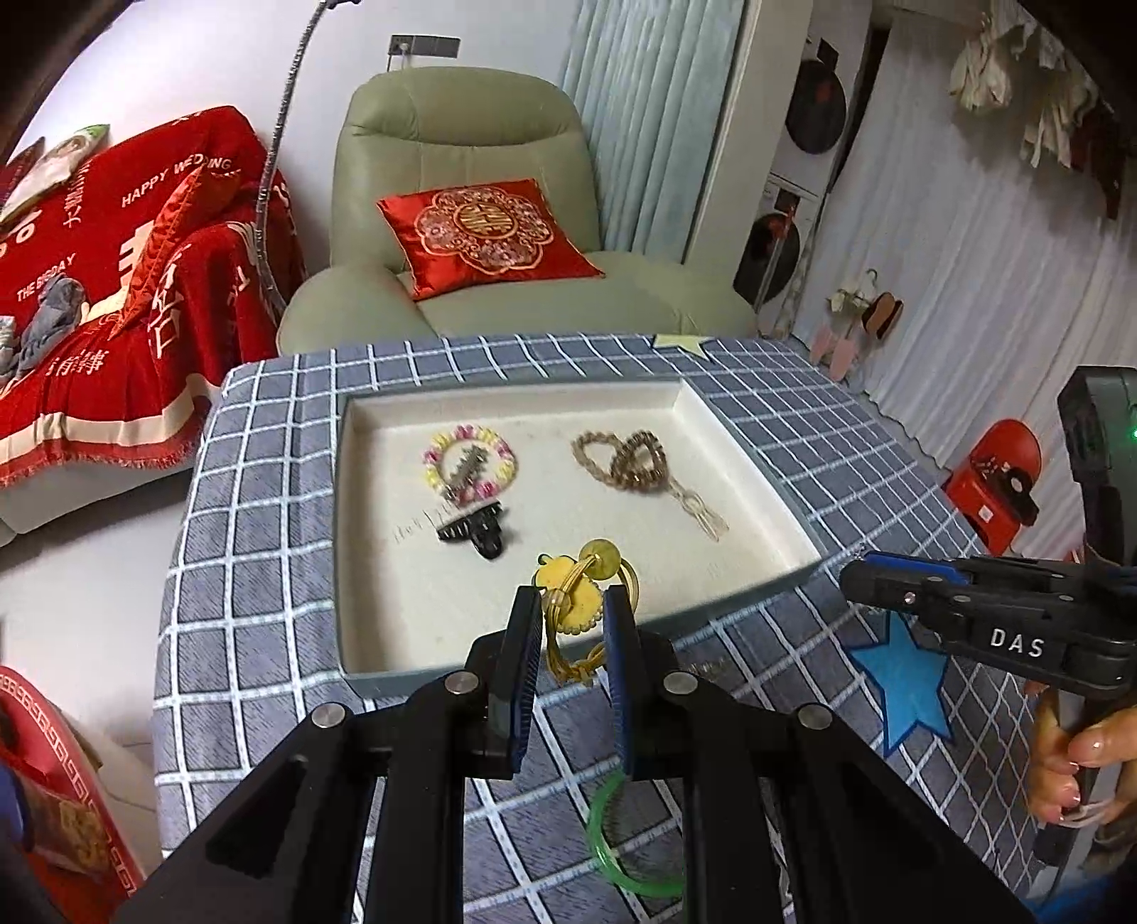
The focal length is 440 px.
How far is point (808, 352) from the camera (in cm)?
215.6
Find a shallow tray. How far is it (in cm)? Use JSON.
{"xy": [416, 598], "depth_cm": 22.0}
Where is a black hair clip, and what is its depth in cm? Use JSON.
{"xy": [480, 527], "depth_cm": 24.1}
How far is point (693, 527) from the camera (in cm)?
29.5
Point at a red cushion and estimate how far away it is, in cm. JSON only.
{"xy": [491, 232], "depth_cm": 80.8}
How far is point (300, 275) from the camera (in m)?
1.122
